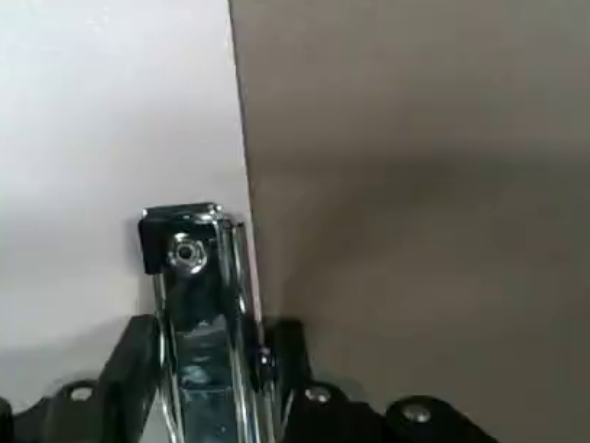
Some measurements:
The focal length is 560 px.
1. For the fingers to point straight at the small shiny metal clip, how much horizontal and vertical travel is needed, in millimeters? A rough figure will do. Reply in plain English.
0 mm left and 4 mm down to line up with the small shiny metal clip.
